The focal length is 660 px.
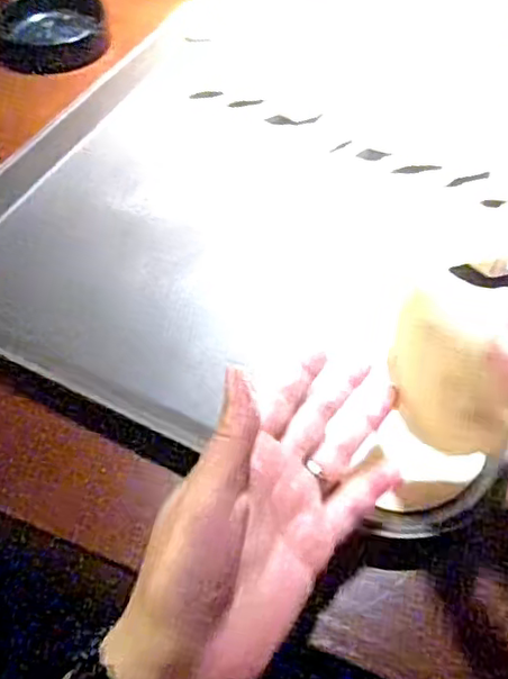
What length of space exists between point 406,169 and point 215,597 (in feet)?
1.144

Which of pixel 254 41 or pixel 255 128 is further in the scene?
pixel 254 41

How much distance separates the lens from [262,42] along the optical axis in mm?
578

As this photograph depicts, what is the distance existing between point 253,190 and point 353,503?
0.254 meters

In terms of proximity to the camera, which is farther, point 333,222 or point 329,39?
point 329,39

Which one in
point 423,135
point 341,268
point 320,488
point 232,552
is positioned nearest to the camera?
point 232,552

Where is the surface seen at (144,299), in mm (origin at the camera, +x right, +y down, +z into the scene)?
(-70, -26, 425)

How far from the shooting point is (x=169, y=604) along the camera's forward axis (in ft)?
0.846

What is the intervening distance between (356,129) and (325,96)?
0.046 metres

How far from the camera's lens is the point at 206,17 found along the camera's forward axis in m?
0.596

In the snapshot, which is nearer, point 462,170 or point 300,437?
point 300,437

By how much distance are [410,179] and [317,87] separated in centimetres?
12.2

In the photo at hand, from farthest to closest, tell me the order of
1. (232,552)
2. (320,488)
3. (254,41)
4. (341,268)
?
1. (254,41)
2. (341,268)
3. (320,488)
4. (232,552)

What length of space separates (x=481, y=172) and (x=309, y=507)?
30.5cm

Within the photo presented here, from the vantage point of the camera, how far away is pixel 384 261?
1.484 ft

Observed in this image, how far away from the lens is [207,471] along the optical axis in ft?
0.868

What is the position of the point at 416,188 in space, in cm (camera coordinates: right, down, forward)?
(12.3, -11.4, 48.6)

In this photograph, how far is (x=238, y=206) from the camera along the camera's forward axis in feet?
1.553

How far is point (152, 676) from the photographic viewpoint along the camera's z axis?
257 millimetres

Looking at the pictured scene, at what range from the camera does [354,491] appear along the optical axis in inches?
12.38

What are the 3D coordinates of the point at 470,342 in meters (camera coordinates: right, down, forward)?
(0.089, 0.001, 0.271)

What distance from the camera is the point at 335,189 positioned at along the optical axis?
1.603 feet

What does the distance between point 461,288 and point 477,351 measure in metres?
0.158
